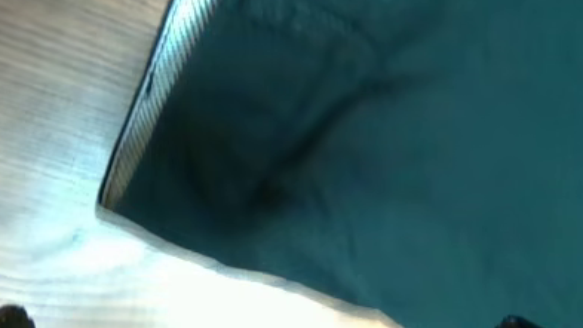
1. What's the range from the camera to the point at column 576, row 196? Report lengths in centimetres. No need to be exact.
Around 22 cm.
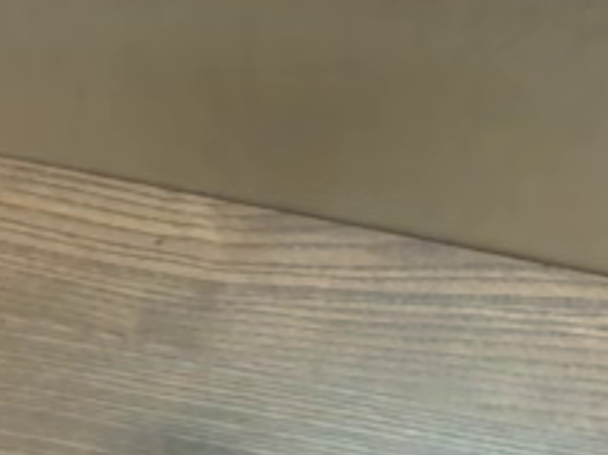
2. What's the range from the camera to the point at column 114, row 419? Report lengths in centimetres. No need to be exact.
Around 40 cm.
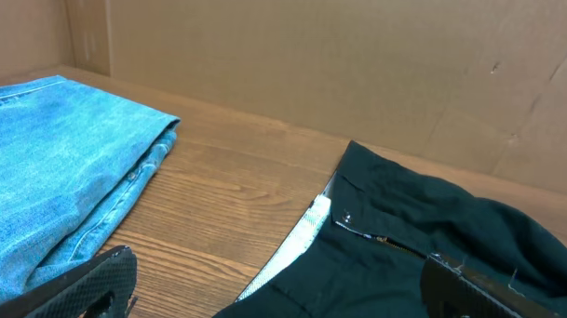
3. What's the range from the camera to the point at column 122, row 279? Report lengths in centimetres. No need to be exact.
Around 9 cm.
